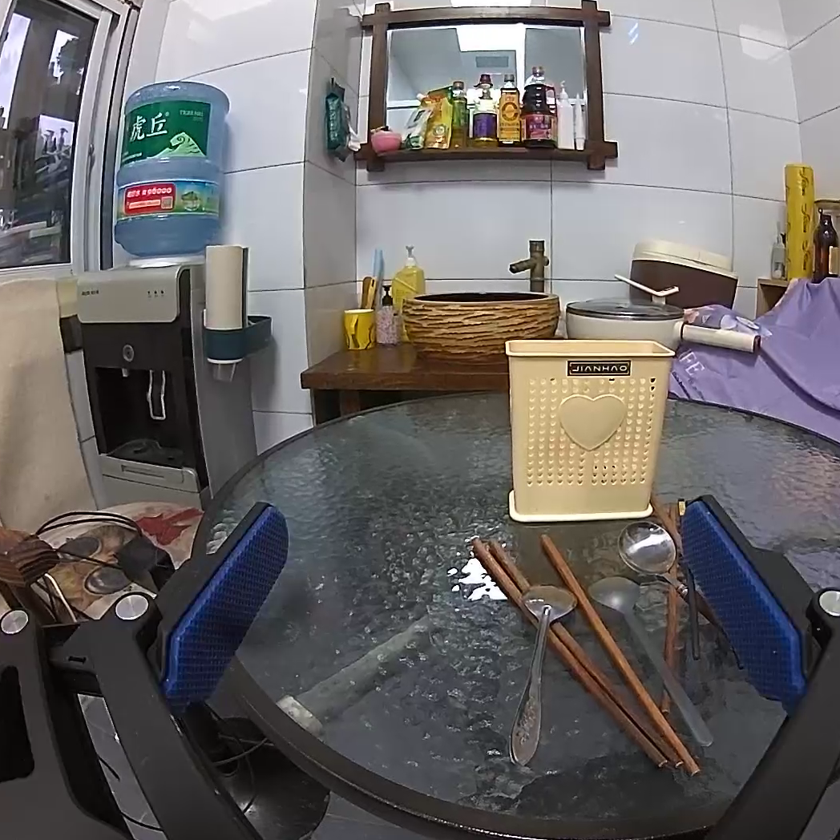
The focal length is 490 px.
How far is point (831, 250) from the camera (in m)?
1.077
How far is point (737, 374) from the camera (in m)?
0.958
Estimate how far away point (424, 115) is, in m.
1.294
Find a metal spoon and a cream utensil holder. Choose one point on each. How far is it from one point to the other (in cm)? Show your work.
Metal spoon: pixel (547, 601), depth ≈ 30.6 cm
Cream utensil holder: pixel (587, 402), depth ≈ 40.6 cm
Difference across the image ≈ 13.6 cm
Depth difference = 40.6 − 30.6 = 10.0 cm
Distance = √(difference across the image² + depth difference²) = √(13.6² + 10.0²) = 16.9 cm
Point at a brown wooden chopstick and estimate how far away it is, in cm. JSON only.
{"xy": [547, 543], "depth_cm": 38.5}
